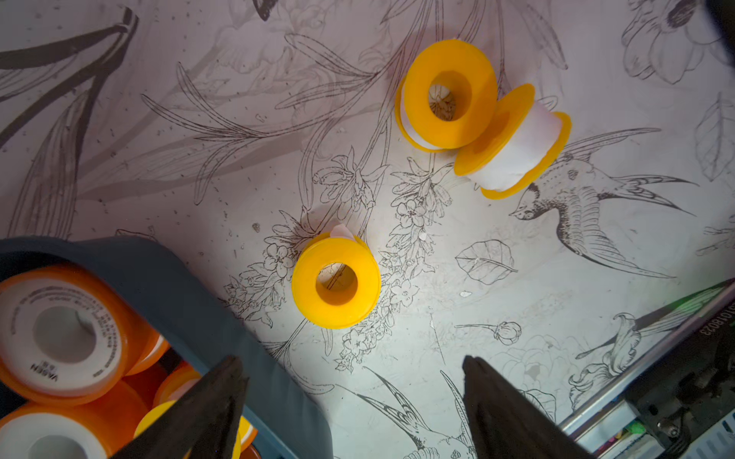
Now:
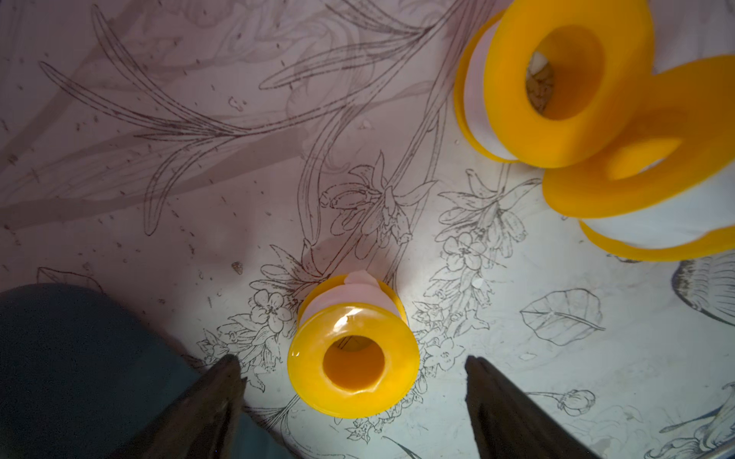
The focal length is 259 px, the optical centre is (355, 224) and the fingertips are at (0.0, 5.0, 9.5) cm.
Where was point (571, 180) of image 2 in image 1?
[462, 155]
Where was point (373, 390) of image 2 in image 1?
[350, 304]
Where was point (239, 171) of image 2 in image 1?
[260, 160]
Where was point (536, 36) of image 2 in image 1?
[428, 77]
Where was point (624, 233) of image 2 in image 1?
[491, 182]
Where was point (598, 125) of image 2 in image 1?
[472, 123]
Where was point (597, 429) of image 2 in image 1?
[527, 356]
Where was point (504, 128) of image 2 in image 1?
[419, 125]
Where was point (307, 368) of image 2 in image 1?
[305, 290]
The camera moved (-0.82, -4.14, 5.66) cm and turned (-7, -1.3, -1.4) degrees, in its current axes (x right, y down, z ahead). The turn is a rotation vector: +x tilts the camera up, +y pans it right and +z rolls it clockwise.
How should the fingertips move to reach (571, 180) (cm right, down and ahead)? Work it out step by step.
In image 1: (462, 155)
Lens distortion: small
With the camera's turn undone = (462, 155) rotated by (7, 1.3, 1.4) degrees = (476, 122)
Disparity in x = 476 - 571 = -95 px
Pixels from centre = 476 - 355 = 121 px
Depth = (focal length × move right - pixels from centre × move ahead) / disparity = (259 × (-0.82) - 121 × 5.66) / (-95) = (-212.38 - 684.86) / (-95) = -897.24 / (-95) = 9.4 cm
Right of the camera = (x - centre x) × depth / focal length = (571 - 355) × 9.4 / 259 = 7.8 cm
Down from the camera = (y - centre y) × depth / focal length = (180 - 224) × 9.4 / 259 = -1.6 cm
Offset = (right, down, depth) - fingertips = (7.8, -1.6, 9.4) - (0.0, 5.0, 9.5) = (7.8, -6.6, -0.1) cm
Between the fingers? no
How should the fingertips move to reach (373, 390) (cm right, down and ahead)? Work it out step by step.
In image 1: (350, 304)
Lens distortion: small
With the camera's turn undone = (350, 304) rotated by (7, 1.3, 1.4) degrees = (354, 270)
Disparity in y = 270 - 390 = -120 px
Pixels from centre = 270 - 224 = 46 px
Depth = (focal length × move down - pixels from centre × move ahead) / disparity = (259 × (-4.14) - 46 × 5.66) / (-120) = (-1072.26 - 260.36) / (-120) = -1332.62 / (-120) = 11.1 cm
Right of the camera ≈ 0.8 cm
Down from the camera ≈ 6.7 cm
Offset = (right, down, depth) - fingertips = (0.8, 6.7, 11.1) - (0.0, 5.0, 9.5) = (0.8, 1.7, 1.6) cm
Between the fingers? no
